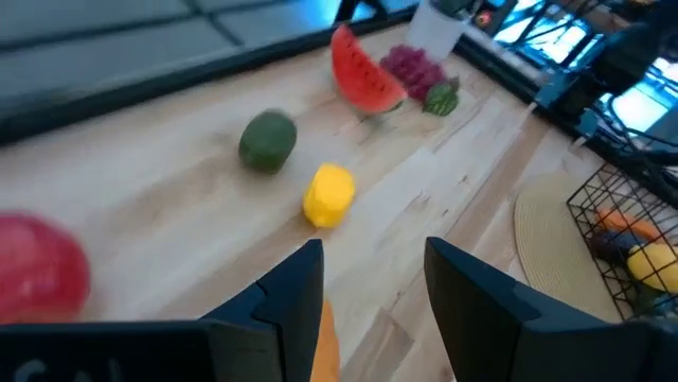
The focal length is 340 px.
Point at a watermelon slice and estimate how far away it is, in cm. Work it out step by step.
Position in the image: (373, 90)
Opposite edges: (341, 91), (373, 61)
Size in pixels = sqrt((373 - 341)^2 + (91 - 61)^2) = 44 px
Physical size ≈ 6.1 cm
Distance = focal length * physical size / size in pixels = 340 * 6.1 / 44 = 47.1 cm
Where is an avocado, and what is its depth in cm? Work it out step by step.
Position in the image: (269, 134)
Opposite edges: (246, 128), (289, 154)
Size in pixels = sqrt((289 - 246)^2 + (154 - 128)^2) = 50 px
Physical size ≈ 4.9 cm
Distance = focal length * physical size / size in pixels = 340 * 4.9 / 50 = 33.3 cm
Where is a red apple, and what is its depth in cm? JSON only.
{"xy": [43, 260], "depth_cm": 19.2}
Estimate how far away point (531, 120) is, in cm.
63.3
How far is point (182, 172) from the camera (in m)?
0.329
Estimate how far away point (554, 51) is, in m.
2.875
